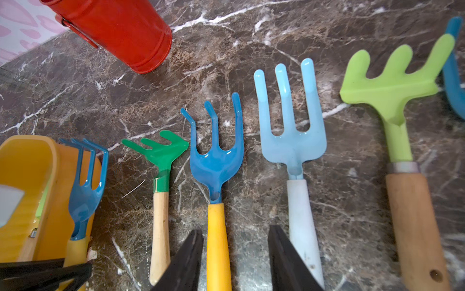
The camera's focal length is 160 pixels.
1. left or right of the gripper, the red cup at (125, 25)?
left
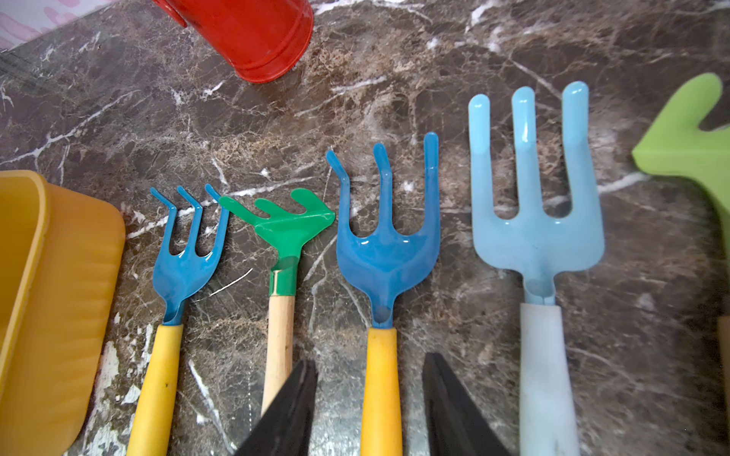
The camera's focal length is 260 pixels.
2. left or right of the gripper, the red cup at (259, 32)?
left
